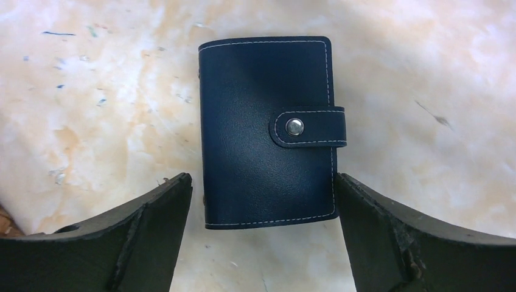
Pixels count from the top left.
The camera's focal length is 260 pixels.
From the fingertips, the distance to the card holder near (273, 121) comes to 0.034 m.
